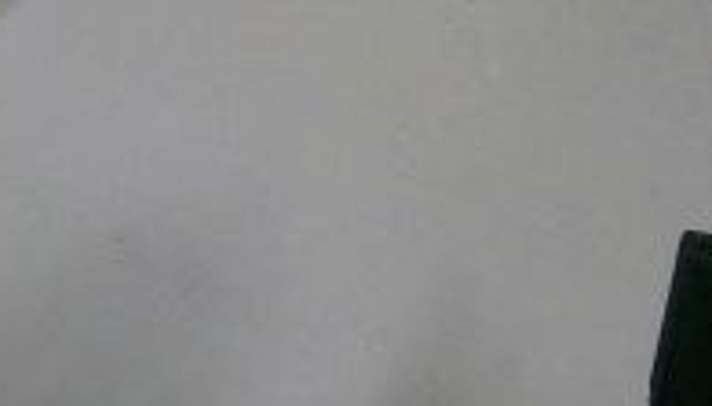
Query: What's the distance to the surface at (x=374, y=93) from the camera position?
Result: Approx. 20.2 centimetres.
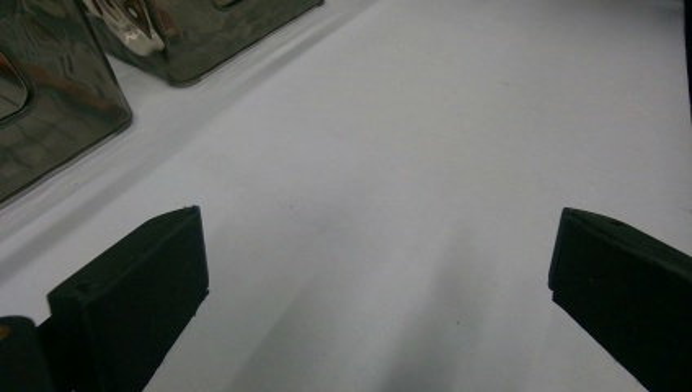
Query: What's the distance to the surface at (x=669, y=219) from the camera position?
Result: Approx. 16.7 centimetres.
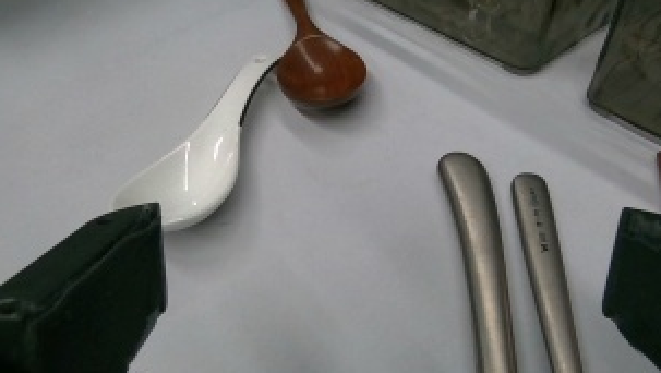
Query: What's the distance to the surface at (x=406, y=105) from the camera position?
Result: Approx. 21.9 centimetres.
